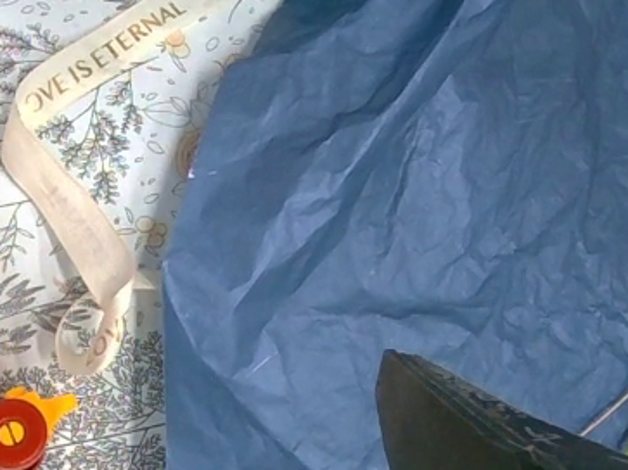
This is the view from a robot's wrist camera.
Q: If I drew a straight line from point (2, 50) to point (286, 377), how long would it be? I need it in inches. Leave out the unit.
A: 8.7
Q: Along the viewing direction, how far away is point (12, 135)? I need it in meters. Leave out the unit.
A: 0.343
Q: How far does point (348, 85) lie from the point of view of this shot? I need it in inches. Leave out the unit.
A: 14.7
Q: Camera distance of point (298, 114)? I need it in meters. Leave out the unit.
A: 0.371
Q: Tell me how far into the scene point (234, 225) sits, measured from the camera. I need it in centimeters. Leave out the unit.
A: 35.3
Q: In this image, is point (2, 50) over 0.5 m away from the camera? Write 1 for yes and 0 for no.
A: 0
